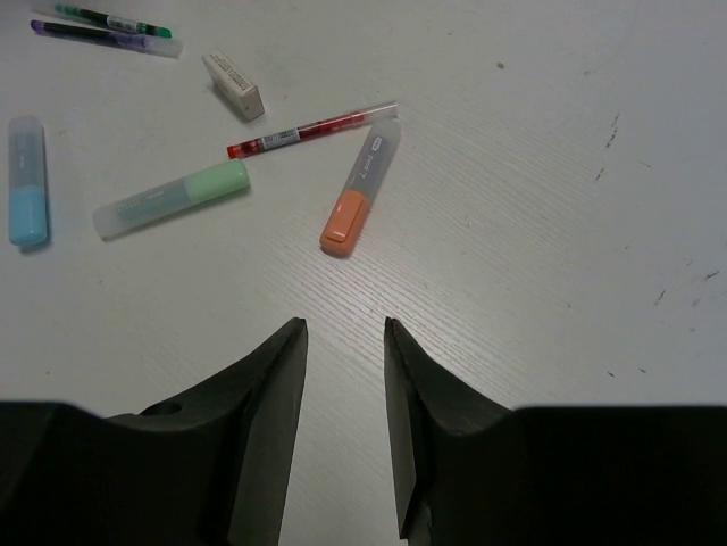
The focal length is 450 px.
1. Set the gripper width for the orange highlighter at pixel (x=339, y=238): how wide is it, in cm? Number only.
2.4
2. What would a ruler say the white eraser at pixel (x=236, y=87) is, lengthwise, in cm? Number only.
6.2
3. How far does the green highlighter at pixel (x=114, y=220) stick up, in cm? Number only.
1.7
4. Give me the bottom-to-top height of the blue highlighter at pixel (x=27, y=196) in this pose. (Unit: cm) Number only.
1.7
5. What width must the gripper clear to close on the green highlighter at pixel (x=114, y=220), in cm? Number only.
2.2
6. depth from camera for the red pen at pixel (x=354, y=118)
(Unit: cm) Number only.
36.0
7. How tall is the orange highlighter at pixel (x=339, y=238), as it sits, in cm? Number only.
1.7
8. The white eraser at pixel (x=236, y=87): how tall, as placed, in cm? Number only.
3.0
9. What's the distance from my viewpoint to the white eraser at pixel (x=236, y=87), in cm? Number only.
34.2
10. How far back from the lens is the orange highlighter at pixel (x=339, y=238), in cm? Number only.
31.3
